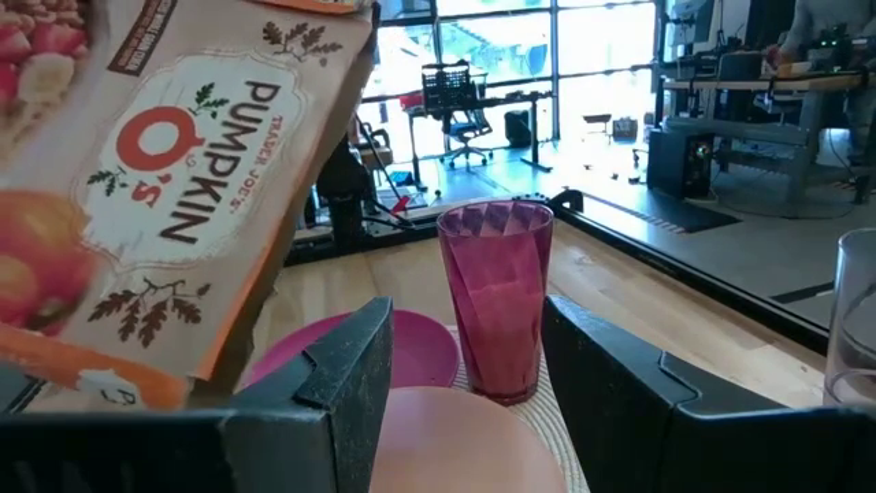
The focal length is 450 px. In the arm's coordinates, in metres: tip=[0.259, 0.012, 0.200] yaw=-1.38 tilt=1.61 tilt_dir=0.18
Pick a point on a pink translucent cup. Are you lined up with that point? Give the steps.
Pink translucent cup: at (494, 295)
Where the gripper would land, going straight down: below the picture
Error right in the picture ≈ 0.023 m
Error up in the picture ≈ 0.214 m
Picture right, in the arm's axes = (cos(yaw), sin(yaw)) = (cos(-1.38), sin(-1.38)) = (0.190, -0.982)
Picture up, in the arm's axes = (-sin(yaw), cos(yaw)) = (0.982, 0.190)
Move = error right × picture right + error up × picture up = 0.023 × (0.190, -0.982) + 0.214 × (0.982, 0.190) = (0.215, 0.018) m
Target = tip + move = (0.259, 0.012) + (0.215, 0.018) = (0.474, 0.030) m
Length of the move = √(0.215² + 0.018²) = 0.216 m
Lined up (within 0.02 m)? 0.216 ≥ 0.02, so no
